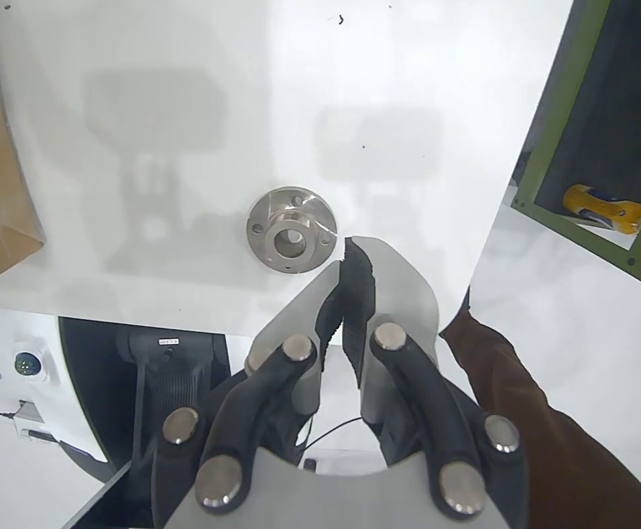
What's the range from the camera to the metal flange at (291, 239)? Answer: around 20.2 cm
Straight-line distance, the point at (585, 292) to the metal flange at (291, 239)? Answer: around 120.2 cm
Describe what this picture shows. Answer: A two-fingered gripper with black and grey jaws reaches towards a round metal flange on a white table, with a brown sleeve or trouser leg and a green-framed surface off to the right.
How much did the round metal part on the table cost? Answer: Can't tell from the photo
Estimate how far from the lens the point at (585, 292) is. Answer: around 98.7 cm
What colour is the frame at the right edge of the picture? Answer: Green
